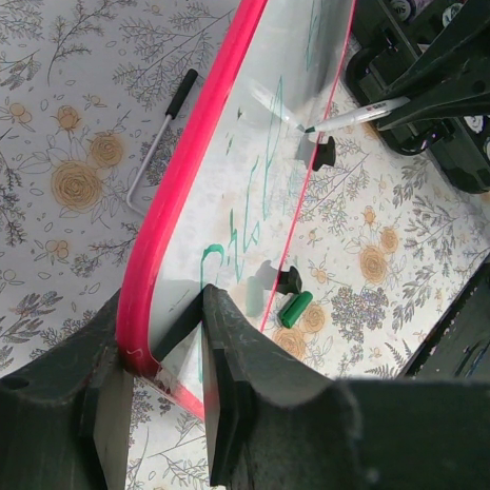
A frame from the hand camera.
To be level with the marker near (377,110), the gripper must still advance 0.189 meters.
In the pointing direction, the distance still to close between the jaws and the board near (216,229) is 0.011 meters.
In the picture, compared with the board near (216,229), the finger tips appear lower.
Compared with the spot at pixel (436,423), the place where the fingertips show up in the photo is higher.
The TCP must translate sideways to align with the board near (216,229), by 0.013 meters to the right.
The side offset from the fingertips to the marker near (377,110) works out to 0.139 meters to the right.
